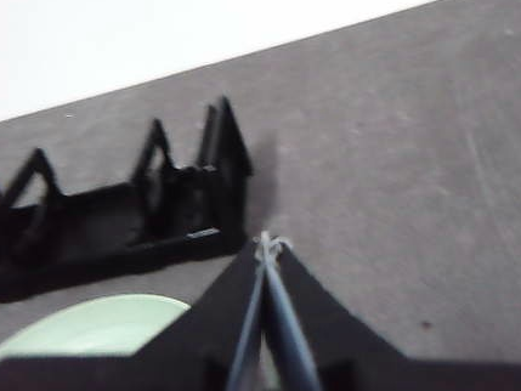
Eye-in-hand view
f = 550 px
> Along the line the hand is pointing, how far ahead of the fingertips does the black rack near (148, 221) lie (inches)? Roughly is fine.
About 11 inches, forward only.
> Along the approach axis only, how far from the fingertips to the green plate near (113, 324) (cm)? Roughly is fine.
18 centimeters or so.
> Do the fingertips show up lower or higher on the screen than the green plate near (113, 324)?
The fingertips are higher in the frame.
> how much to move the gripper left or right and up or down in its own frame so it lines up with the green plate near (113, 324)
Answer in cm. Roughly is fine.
It's 10 centimeters to the left and 17 centimeters down.
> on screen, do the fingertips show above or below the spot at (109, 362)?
In the camera image, the fingertips are above the spot at (109, 362).
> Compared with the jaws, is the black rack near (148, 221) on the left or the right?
Confirmed: left.
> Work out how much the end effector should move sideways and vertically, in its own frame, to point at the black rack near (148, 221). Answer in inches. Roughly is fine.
The alignment correction needed for the black rack near (148, 221) in gripper coordinates is 4 inches to the left and 6 inches down.
